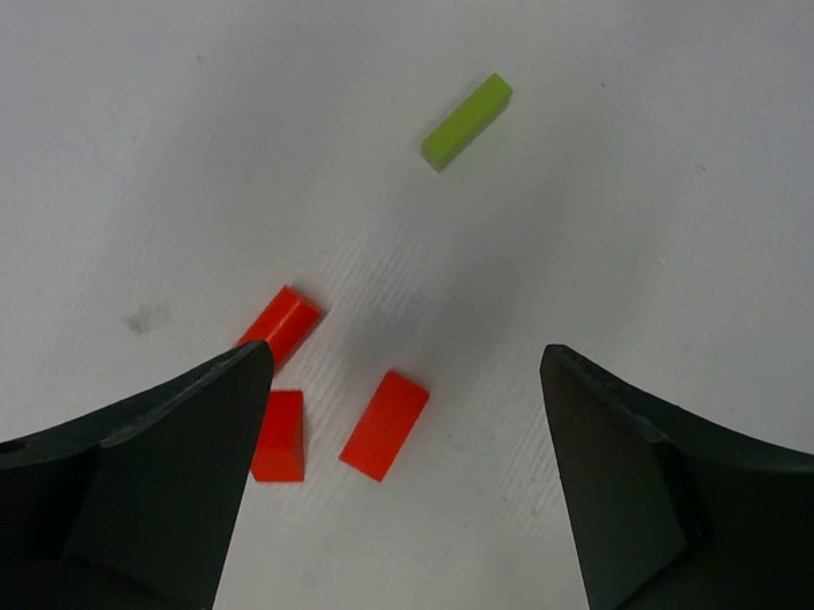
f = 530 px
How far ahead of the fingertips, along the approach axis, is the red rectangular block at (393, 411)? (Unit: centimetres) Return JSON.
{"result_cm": 4.0}

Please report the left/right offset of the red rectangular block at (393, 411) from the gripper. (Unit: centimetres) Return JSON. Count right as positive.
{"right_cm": -1.0}

